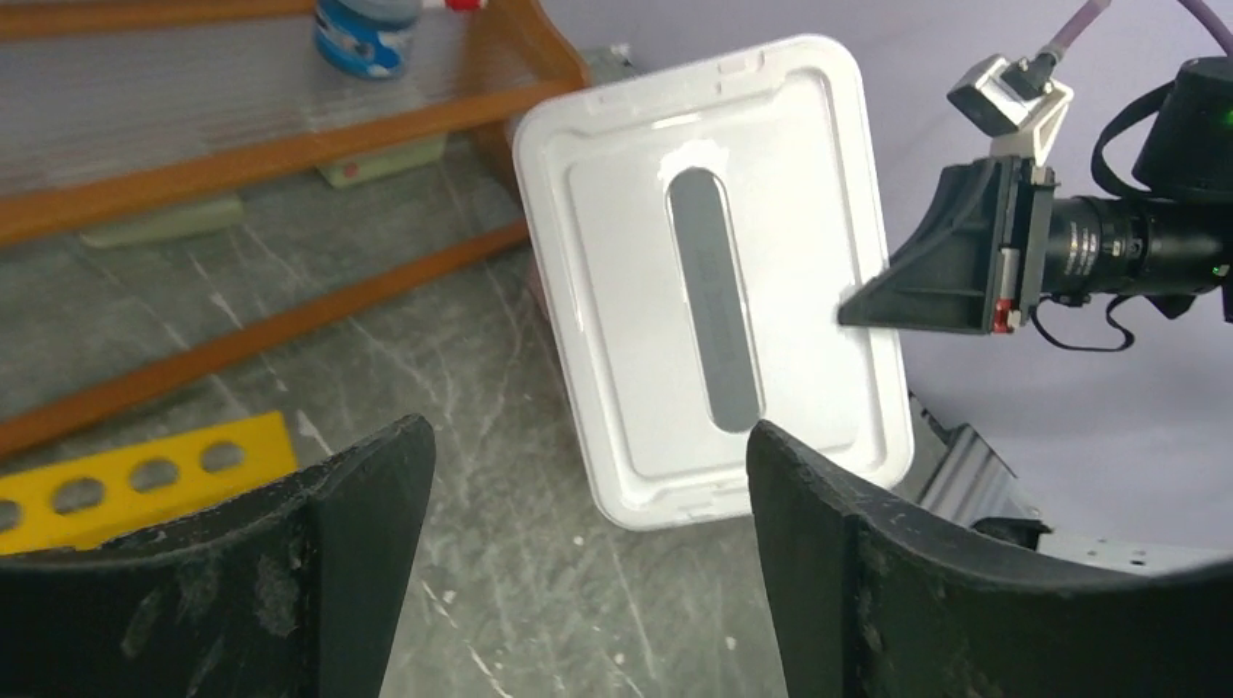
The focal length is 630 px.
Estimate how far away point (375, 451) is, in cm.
11.4
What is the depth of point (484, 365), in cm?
55.4
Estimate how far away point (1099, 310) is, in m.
0.669
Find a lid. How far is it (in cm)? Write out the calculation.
Pixel: (700, 181)
Opposite edges: (550, 316), (886, 254)
Size in the image = √((886 − 550)² + (316 − 254)²) = 342 px
Real size ≈ 20.9 cm
Distance = focal length × real size ÷ size in the image = 630 × 20.9 ÷ 342 = 38.5 cm
